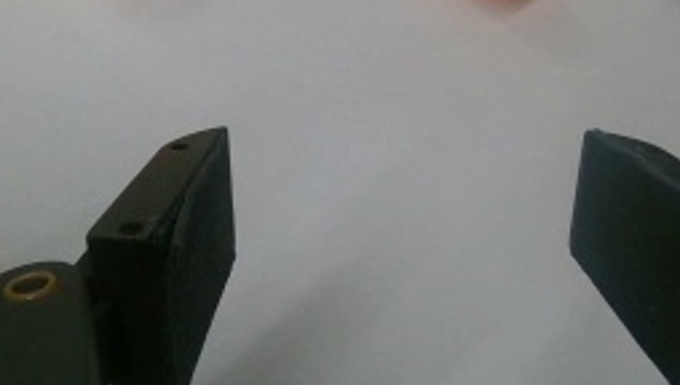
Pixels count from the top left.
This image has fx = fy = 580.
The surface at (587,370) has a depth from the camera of 154 mm.
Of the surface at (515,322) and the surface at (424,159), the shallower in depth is the surface at (515,322).
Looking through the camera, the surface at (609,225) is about 93 mm away.
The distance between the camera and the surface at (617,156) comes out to 91 mm.
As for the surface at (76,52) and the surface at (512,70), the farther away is the surface at (512,70).
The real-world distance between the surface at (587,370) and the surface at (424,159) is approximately 76 mm.
